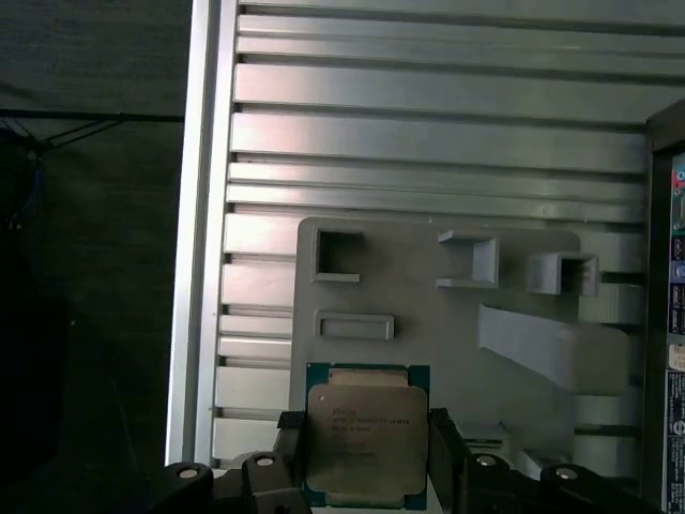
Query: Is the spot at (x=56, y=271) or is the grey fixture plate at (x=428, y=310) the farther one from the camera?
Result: The spot at (x=56, y=271).
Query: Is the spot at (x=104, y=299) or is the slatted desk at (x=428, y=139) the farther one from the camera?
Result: The spot at (x=104, y=299).
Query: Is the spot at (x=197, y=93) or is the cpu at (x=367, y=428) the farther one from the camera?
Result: The spot at (x=197, y=93).
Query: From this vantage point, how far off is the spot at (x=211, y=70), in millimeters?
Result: 338 mm.
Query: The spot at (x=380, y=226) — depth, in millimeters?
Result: 327 mm.
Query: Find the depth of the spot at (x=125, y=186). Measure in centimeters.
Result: 120.2 cm.
